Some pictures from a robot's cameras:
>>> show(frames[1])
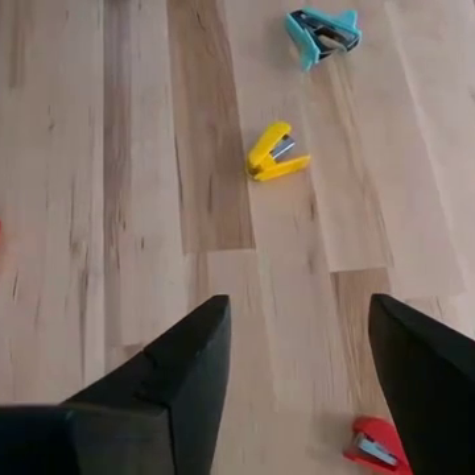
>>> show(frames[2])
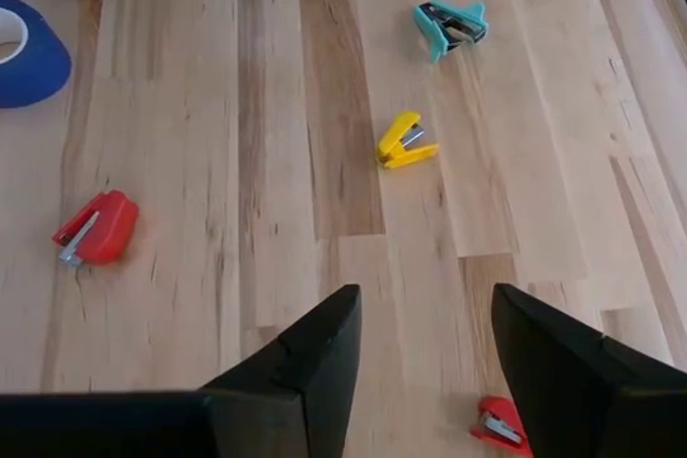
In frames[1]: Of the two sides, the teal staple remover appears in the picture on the right.
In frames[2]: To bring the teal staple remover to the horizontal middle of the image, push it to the left.
